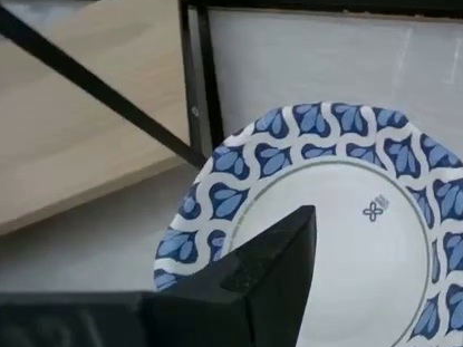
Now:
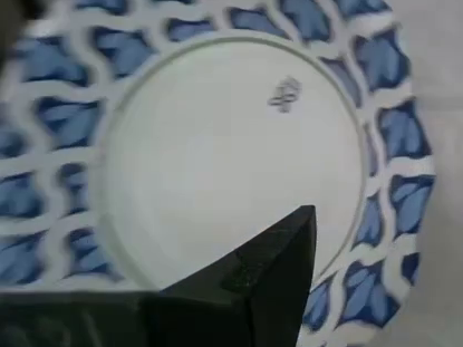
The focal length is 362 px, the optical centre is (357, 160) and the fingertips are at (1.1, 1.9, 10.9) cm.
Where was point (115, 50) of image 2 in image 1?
[268, 159]
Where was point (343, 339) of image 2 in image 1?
out of view
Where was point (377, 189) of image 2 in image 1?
[437, 293]
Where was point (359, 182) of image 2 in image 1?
[422, 287]
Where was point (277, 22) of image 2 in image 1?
[380, 158]
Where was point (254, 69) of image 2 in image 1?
[356, 186]
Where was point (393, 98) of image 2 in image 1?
[458, 227]
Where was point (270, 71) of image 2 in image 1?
[367, 189]
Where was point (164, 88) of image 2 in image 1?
[290, 188]
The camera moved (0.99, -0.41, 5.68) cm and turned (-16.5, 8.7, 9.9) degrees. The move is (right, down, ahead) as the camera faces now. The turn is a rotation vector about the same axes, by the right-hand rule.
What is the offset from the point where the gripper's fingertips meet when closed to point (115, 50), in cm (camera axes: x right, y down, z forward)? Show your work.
Match in image 1: (268, 159)
Lens distortion: small
With the camera's turn undone = (268, 159) rotated by (16.5, -8.7, -9.9) degrees = (194, 71)
Shift in x = 194 - 115 = 79 px
Pixels from centre = 194 - 357 = -163 px
Depth = (focal length * move right - pixels from centre * move ahead) / shift = (362 * 0.99 - (-163) * 5.68) / 79 = (358.38 - (-925.84)) / 79 = 1284.22 / 79 = 16.3 cm
Right of the camera ≈ -11.1 cm
Down from the camera ≈ -5.0 cm
Offset = (right, down, depth) - fingertips = (-11.1, -5.0, 16.3) - (1.1, 1.9, 10.9) = (-12.2, -6.9, 5.4) cm
Between the fingers? no
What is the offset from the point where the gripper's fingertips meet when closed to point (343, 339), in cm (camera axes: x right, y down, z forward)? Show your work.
Match in image 1: out of view, so can't triangulate
Estimated depth ≈ 11.3 cm
Right of the camera = (x - centre x) * depth / focal length = (343 - 357) * 11.3 / 362 = -0.4 cm
Down from the camera = (y - centre y) * depth / focal length = (339 - 160) * 11.3 / 362 = 5.6 cm
Offset = (right, down, depth) - fingertips = (-0.4, 5.6, 11.3) - (1.1, 1.9, 10.9) = (-1.5, 3.7, 0.4) cm
Between the fingers? no
